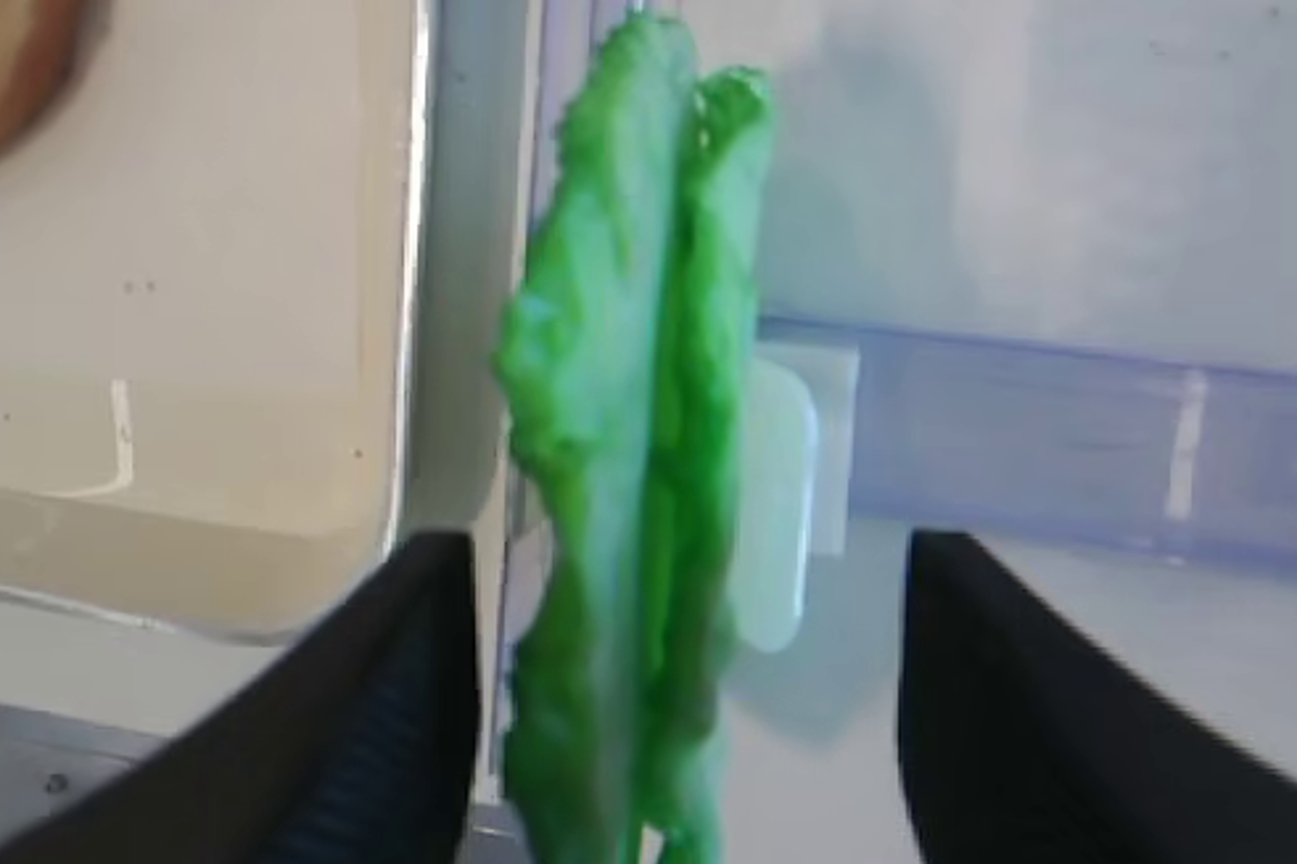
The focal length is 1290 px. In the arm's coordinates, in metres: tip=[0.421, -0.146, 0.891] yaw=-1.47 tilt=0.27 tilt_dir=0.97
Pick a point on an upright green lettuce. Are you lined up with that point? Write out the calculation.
Upright green lettuce: pixel (630, 527)
Where the gripper would land: (690, 708)
Error right in the image ≈ -0.004 m
Error up in the image ≈ 0.019 m
Image right, in the arm's axes = (cos(yaw), sin(yaw)) = (cos(-1.47), sin(-1.47)) = (0.101, -0.995)
Image up, in the arm's axes = (-sin(yaw), cos(yaw)) = (0.995, 0.101)
Move = error right × image right + error up × image up = -0.004 × (0.101, -0.995) + 0.019 × (0.995, 0.101) = (0.019, 0.006) m
Goal = tip + move = (0.421, -0.146) + (0.019, 0.006) = (0.440, -0.140) m
Length of the move = √(0.019² + 0.006²) = 0.01992 m
Lined up (within 0.02 m)? 0.01992 < 0.02, so yes
